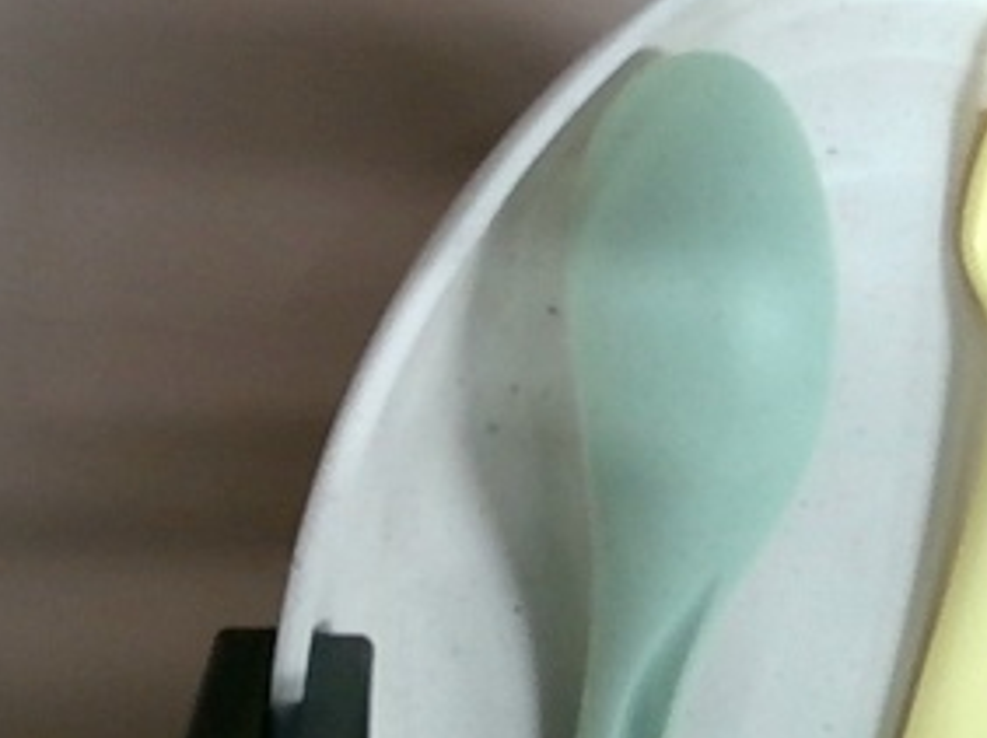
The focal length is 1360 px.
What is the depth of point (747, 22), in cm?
16.6
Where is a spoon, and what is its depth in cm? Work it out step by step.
Pixel: (701, 292)
Endpoints: (582, 437), (817, 437)
Size in pixels = 817 - 582 = 235 px
True size ≈ 3.0 cm
Depth = focal length × true size / size in pixels = 1360 × 3.0 / 235 = 17.4 cm
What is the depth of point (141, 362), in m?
0.27
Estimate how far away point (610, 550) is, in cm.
16.8
